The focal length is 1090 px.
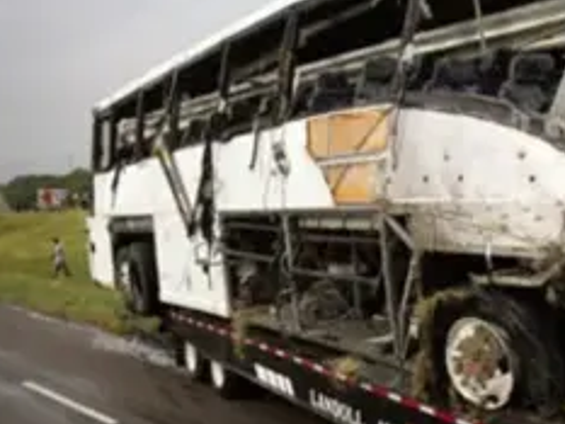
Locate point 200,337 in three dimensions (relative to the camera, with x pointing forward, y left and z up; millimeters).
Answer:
(10910, 819, -1260)

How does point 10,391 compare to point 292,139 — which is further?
point 10,391

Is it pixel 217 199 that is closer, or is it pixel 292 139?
pixel 292 139

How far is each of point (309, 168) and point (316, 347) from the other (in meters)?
1.53

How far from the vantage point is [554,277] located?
529cm

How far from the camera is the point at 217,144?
9907mm

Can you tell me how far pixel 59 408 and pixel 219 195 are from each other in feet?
8.79

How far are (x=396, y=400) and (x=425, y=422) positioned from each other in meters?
0.38

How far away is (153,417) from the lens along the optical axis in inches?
392

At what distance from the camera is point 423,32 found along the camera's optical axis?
689 cm

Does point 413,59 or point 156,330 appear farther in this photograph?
point 156,330

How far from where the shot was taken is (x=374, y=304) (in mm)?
8223

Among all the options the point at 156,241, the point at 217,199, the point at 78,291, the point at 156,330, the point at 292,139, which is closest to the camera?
the point at 292,139

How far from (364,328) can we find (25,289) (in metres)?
18.6

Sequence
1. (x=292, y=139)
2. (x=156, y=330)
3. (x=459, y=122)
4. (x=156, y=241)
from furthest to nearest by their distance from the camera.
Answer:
(x=156, y=330)
(x=156, y=241)
(x=292, y=139)
(x=459, y=122)

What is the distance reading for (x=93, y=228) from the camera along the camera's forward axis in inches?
598

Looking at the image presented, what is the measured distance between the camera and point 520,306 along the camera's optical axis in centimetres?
588

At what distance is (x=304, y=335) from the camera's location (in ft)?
28.3

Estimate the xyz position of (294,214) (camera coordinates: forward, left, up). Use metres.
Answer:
(8.30, -0.10, -0.02)

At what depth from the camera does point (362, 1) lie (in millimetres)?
7543

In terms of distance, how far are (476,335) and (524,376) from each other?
404 mm

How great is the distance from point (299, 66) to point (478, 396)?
3.32 meters

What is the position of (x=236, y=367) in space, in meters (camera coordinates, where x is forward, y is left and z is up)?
(9.81, 0.41, -1.40)
